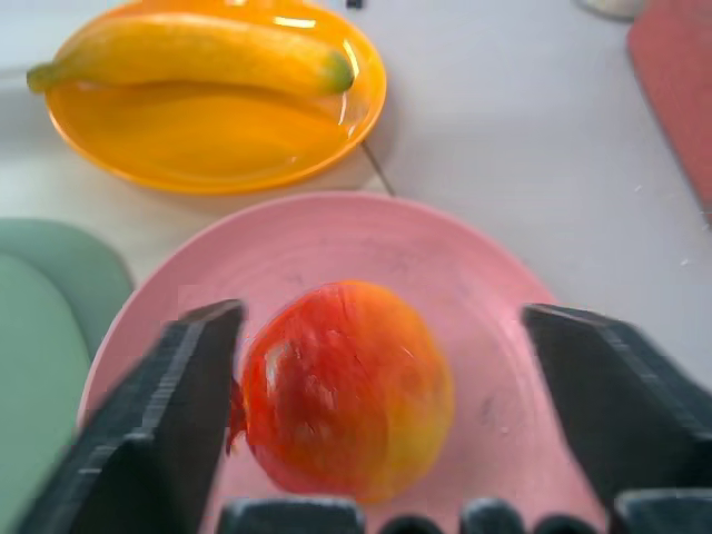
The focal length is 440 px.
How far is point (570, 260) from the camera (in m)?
0.25
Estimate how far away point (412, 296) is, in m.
0.22
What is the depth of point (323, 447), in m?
0.12
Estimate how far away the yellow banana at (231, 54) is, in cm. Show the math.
Actual size: about 16.1 cm
Edge pixels: (60, 52), (343, 56)
Apparent size = sqrt((343 - 60)^2 + (56 - 52)^2) = 283 px
Distance from the camera = focal length * actual size / apparent size = 440 * 16.1 / 283 = 25.0 cm
